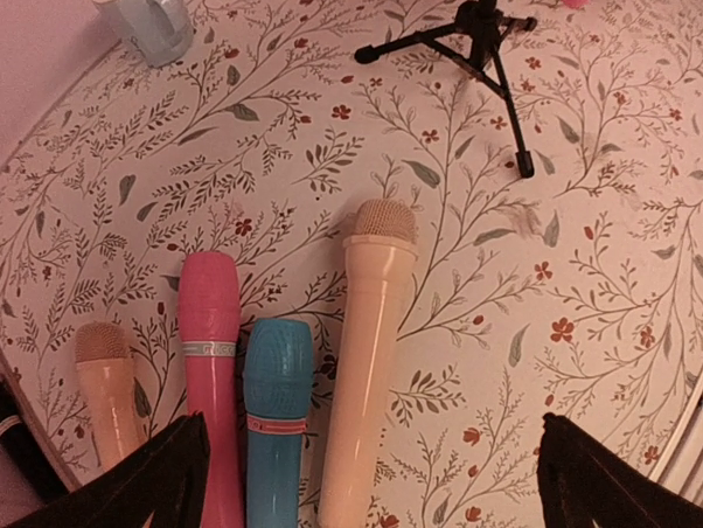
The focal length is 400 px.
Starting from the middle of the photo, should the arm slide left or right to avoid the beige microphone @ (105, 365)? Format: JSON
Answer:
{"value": "right"}
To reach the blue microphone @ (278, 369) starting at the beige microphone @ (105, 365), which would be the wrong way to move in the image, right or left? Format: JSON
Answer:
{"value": "left"}
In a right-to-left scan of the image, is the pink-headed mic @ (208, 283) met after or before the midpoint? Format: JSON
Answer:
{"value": "after"}
